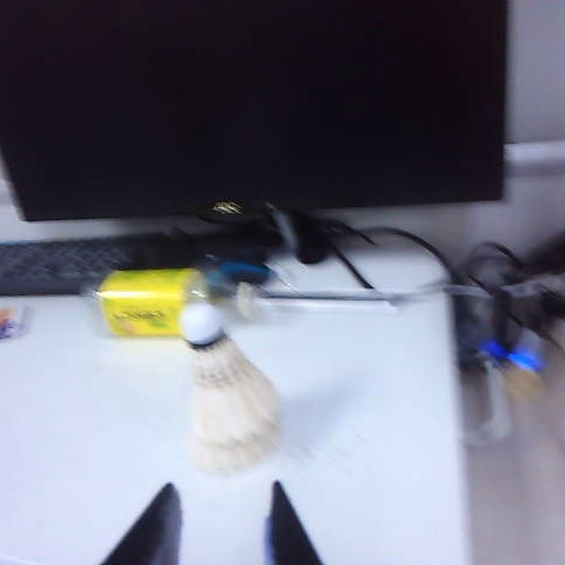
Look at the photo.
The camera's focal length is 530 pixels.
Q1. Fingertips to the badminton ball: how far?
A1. That's about 25.0 centimetres.

